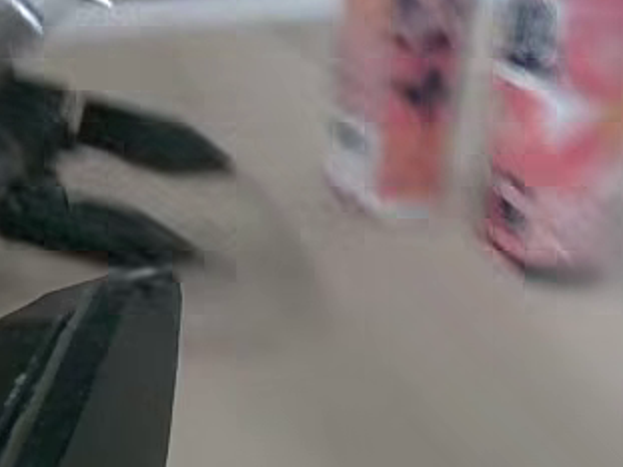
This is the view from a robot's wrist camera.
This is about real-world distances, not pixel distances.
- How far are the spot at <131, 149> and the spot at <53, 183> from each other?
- About 5.1 centimetres.
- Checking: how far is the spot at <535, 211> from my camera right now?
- About 36.8 centimetres.
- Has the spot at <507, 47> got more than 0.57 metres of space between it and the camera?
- Nope.
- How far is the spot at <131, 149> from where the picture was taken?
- About 39.2 centimetres.
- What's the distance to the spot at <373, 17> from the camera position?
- About 37.7 centimetres.
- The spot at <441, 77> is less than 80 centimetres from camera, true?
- Yep.
